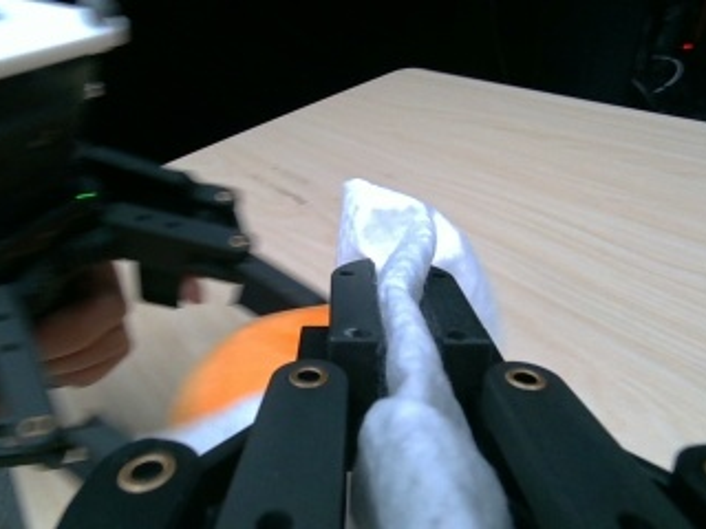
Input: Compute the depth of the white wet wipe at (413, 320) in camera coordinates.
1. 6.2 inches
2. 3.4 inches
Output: 2. 3.4 inches
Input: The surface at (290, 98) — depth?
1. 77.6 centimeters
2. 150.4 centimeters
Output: 1. 77.6 centimeters
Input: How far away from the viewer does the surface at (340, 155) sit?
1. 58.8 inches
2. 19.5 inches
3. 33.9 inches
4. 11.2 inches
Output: 2. 19.5 inches
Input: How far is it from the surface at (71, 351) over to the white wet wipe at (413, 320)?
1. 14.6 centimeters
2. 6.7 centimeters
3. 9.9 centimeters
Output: 1. 14.6 centimeters
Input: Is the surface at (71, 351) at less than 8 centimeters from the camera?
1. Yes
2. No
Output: 2. No
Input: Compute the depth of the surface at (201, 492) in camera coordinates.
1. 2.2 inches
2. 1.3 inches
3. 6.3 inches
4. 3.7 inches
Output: 1. 2.2 inches
